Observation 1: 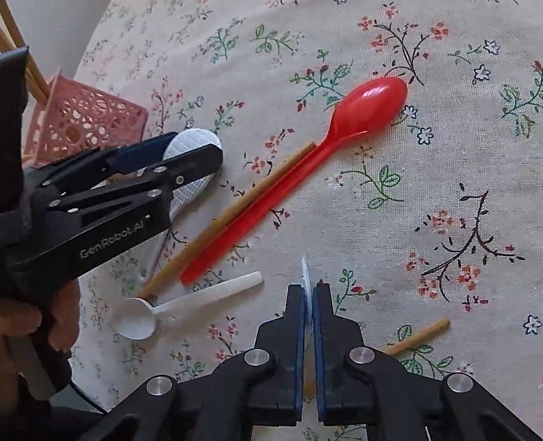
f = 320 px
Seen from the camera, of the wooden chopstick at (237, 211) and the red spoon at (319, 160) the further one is the wooden chopstick.
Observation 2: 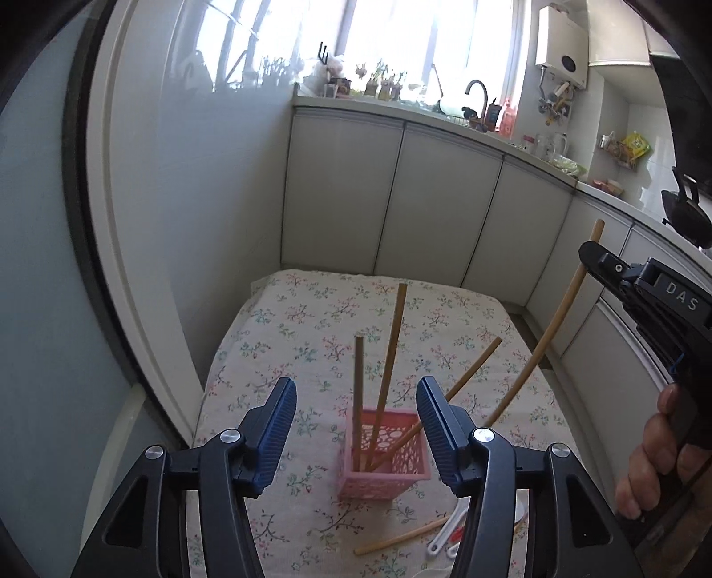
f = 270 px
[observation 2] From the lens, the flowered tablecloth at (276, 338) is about 45.6 cm away.
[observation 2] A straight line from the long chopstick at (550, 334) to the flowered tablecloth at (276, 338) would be 40.5 cm long.
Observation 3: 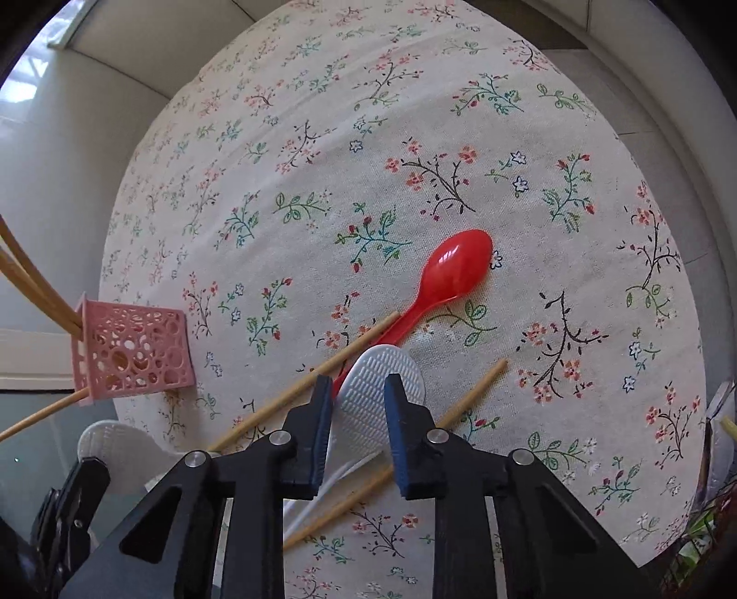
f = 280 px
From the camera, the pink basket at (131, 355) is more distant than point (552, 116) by 4.6 cm.
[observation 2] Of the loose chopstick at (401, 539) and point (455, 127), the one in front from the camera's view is the loose chopstick at (401, 539).
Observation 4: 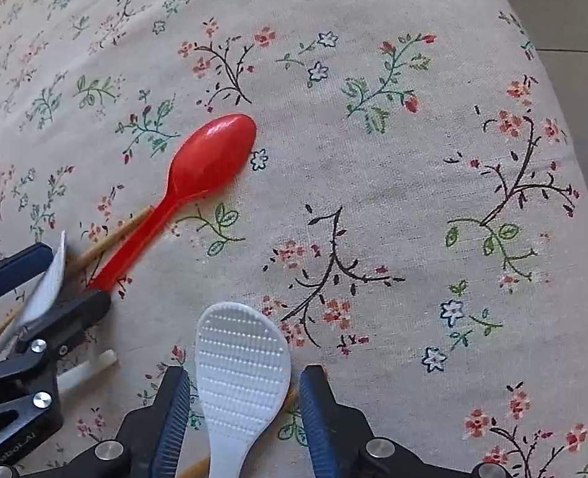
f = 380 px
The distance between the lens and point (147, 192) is 17.7 cm.
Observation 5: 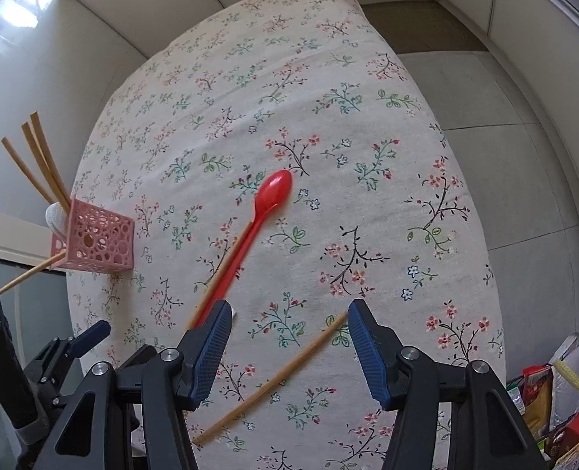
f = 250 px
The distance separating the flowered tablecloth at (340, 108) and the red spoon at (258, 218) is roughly 13.6 cm.
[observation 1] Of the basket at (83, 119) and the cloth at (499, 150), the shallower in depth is the cloth.
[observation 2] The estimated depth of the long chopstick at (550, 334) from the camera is 16.0 cm.
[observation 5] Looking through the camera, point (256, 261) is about 22.2 cm away.
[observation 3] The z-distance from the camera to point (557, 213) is 11.7 cm.
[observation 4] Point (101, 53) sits 20.5 cm from the camera.
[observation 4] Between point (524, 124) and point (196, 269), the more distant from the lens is point (196, 269).
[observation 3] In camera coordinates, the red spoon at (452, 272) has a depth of 13.1 cm.
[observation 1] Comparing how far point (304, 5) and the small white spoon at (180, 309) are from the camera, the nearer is point (304, 5).
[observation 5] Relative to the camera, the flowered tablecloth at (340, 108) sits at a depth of 22.3 cm.
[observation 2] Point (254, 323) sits 45.0 cm from the camera.
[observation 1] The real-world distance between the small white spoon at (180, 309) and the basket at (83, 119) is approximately 17.3 cm.
